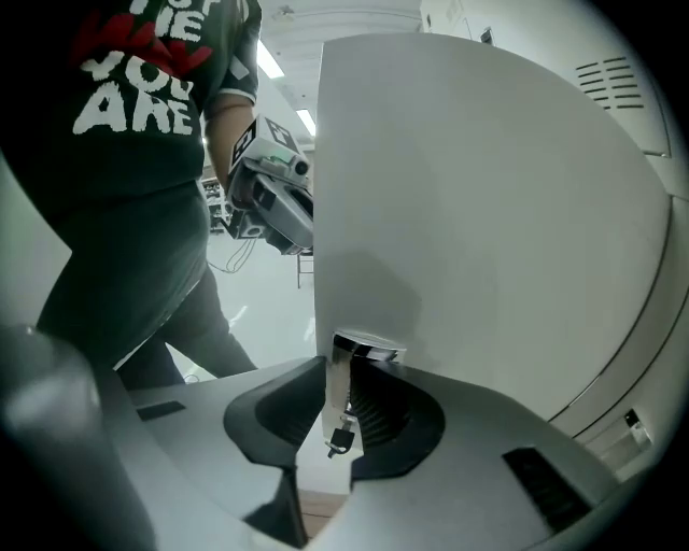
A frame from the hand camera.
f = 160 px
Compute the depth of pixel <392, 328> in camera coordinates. approx. 9.7 cm
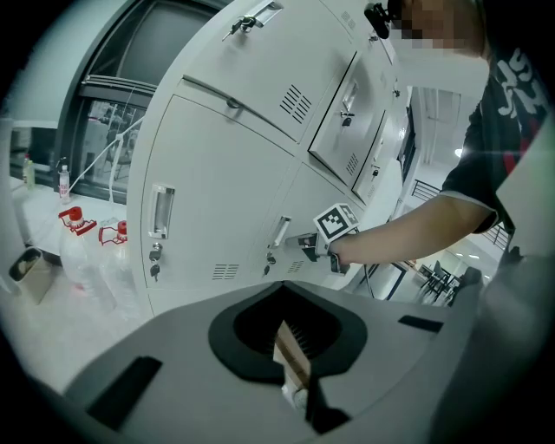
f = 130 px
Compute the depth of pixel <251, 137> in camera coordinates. approx. 21.9 cm
